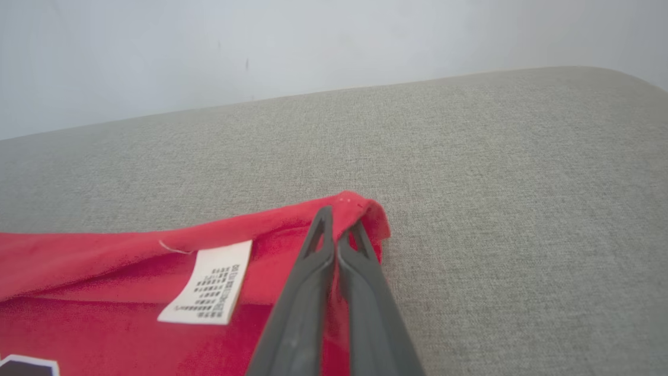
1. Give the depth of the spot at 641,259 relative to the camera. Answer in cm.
Approximately 12.4 centimeters.
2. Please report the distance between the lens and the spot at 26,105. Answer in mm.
It's about 563 millimeters away.
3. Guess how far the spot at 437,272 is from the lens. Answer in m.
About 0.137 meters.
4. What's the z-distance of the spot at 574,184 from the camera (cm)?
16.5 centimeters, roughly.
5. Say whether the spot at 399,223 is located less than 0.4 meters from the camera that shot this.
yep
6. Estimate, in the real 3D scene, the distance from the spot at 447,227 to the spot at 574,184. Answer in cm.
The distance is about 8.6 centimeters.
